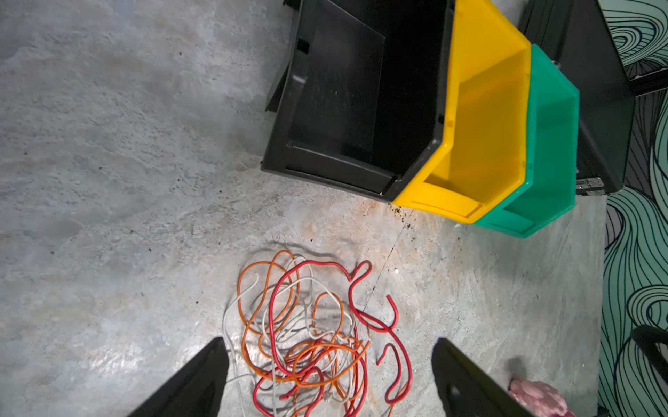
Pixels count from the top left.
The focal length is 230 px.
At what distance from the camera does pixel (68, 88) appear? I need it in centimeters. 14.2
How far does the camera sit from pixel (387, 288)? I need it in centimeters. 25.0
In this picture, how far from the camera is pixel (420, 276)? I need it in centimeters. 27.2
If I'm looking through this camera, how far away is pixel (495, 23)? I need it in centimeters. 21.9
What's the spatial distance between pixel (141, 73) and pixel (420, 276)? I need it in centimeters. 30.3
what depth is pixel (204, 217) at
I need it in centimeters. 17.4
what is distance of pixel (531, 310) to the camera
I need it in centimeters. 38.7
How far off is pixel (141, 73) from whoever took this picture? I need it in centimeters. 15.8
